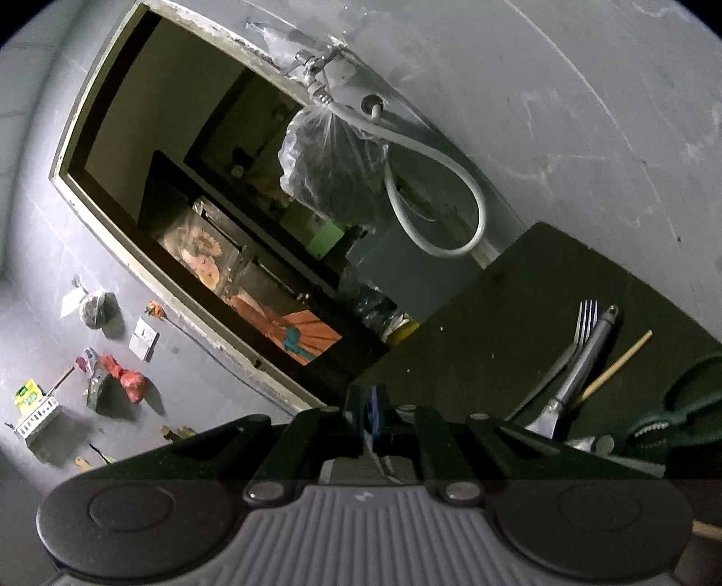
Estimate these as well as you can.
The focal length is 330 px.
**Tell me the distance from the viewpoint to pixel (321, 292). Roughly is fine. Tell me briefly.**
177 centimeters or so.

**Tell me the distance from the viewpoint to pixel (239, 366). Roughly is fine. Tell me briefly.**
100 centimeters or so.

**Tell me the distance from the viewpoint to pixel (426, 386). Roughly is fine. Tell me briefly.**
45 centimeters or so.

